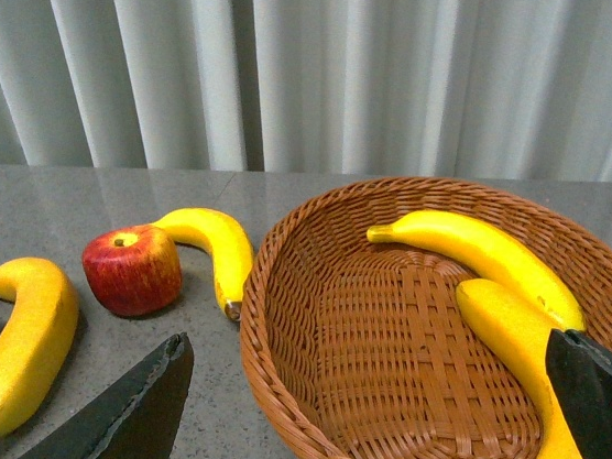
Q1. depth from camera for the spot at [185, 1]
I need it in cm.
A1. 58.4 cm

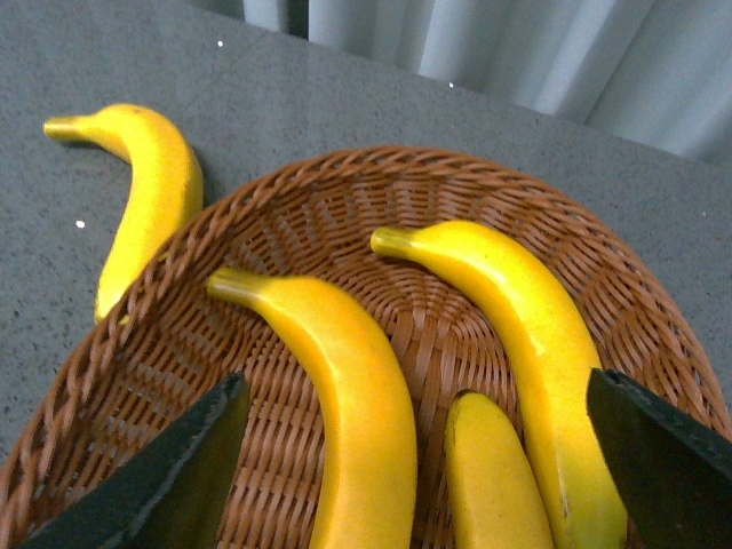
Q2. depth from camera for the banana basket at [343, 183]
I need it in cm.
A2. 25.2 cm

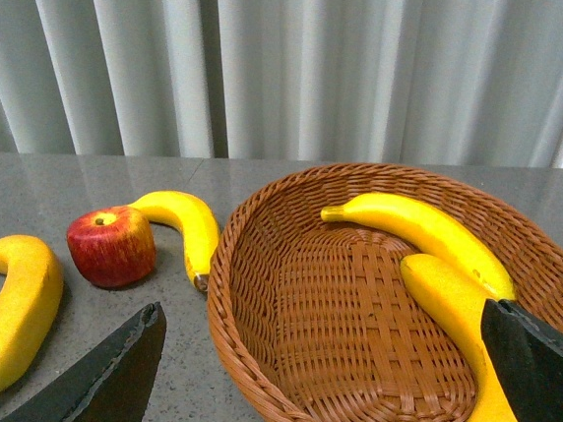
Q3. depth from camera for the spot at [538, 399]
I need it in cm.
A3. 7.7 cm

